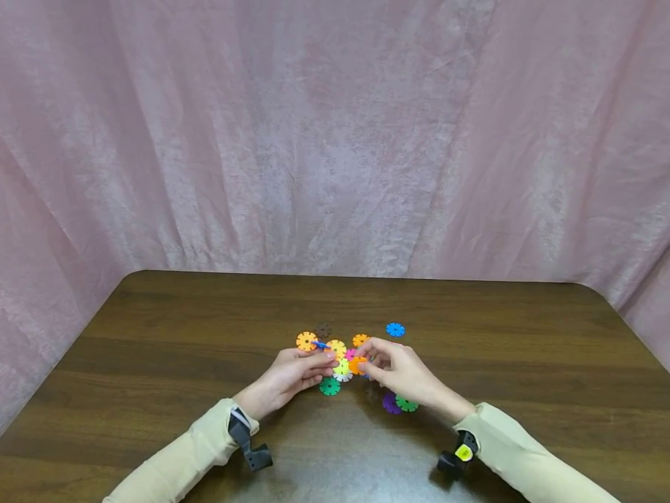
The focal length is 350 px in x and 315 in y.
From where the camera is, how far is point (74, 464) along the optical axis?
446 millimetres

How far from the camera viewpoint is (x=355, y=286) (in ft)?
2.512

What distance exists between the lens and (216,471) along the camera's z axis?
44.3cm

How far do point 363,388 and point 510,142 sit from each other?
0.477 metres

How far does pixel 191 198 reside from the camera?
2.129ft

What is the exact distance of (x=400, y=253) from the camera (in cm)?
73.5

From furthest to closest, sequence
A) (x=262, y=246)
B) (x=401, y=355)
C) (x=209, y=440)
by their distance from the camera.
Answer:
(x=262, y=246), (x=401, y=355), (x=209, y=440)

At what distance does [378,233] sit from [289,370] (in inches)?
13.44

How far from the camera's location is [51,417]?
0.497m

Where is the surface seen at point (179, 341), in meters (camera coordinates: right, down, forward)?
(-0.287, 0.184, 0.624)

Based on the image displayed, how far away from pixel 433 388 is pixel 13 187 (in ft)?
2.188

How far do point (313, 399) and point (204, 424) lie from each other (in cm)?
18.1

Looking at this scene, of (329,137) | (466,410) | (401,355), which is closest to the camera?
(466,410)

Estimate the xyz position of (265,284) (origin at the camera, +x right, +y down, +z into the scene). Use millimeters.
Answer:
(-156, 79, 767)

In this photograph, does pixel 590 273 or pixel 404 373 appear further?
pixel 590 273

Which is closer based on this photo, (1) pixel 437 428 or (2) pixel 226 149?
(1) pixel 437 428

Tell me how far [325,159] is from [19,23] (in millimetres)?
460

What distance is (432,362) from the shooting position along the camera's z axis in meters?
0.609

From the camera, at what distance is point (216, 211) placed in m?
0.663

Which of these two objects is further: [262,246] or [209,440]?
[262,246]

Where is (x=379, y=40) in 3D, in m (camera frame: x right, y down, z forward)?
(0.057, -0.303, 0.463)

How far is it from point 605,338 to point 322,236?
20.82 inches

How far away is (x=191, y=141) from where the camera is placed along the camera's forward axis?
0.566m
